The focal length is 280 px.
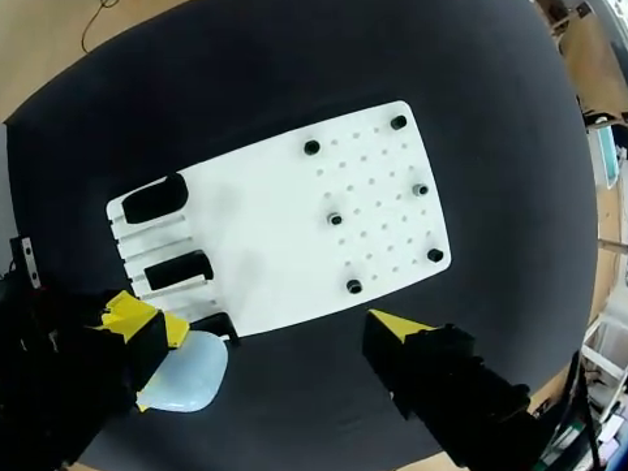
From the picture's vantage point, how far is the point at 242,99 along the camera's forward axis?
212 millimetres

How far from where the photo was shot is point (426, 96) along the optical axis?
0.224 metres

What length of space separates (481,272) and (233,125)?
0.933 feet

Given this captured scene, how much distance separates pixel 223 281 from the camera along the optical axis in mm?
225

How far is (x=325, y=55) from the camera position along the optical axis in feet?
0.693

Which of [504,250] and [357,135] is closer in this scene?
[357,135]

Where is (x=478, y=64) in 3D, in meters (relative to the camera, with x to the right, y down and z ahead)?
(0.194, -0.183, 0.223)

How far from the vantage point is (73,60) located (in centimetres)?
77.3

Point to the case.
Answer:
(186,375)

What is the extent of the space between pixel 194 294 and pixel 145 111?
18.0cm

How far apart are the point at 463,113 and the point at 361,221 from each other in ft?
0.515

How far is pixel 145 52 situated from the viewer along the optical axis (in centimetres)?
19.3

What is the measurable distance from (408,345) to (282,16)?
0.278 m

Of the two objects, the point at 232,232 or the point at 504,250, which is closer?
the point at 232,232

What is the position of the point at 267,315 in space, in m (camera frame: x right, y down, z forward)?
(-0.039, 0.071, 0.233)

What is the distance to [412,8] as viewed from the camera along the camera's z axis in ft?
0.682

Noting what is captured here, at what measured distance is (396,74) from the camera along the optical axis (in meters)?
0.219
